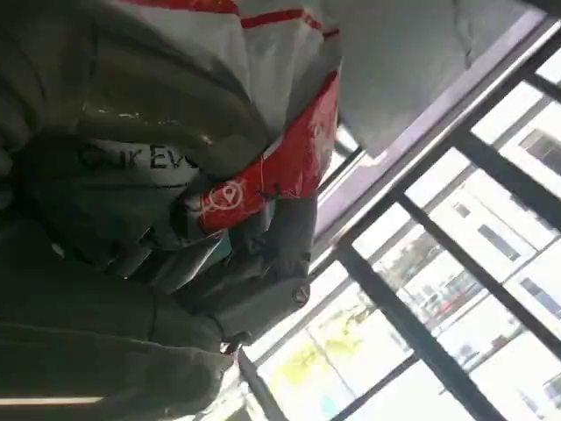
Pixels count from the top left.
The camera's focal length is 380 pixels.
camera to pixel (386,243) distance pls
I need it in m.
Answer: Its depth is about 2.826m.
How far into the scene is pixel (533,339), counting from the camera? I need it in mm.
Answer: Pixel (533,339) sits about 2320mm away.
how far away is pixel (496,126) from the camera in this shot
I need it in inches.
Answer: I'd say 93.3in.
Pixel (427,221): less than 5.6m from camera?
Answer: yes
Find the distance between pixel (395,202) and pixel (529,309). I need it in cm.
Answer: Somewhere around 106.8cm.
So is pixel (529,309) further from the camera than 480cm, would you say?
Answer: no
